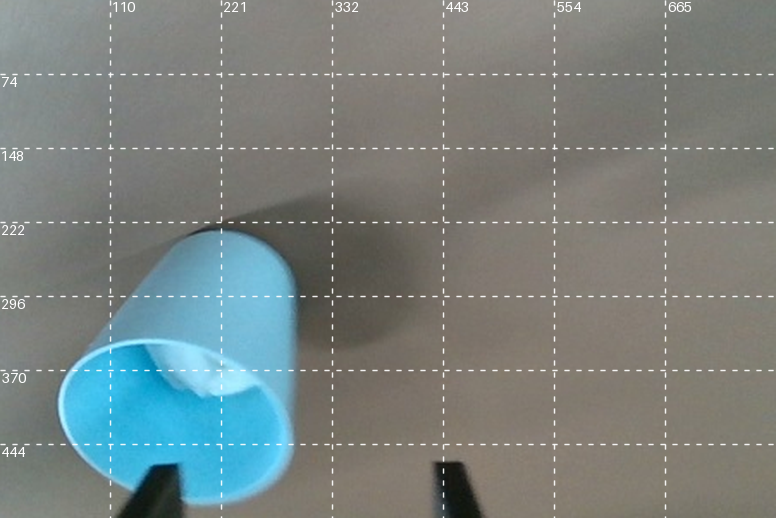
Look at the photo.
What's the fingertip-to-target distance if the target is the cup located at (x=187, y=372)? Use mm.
About 110 mm.
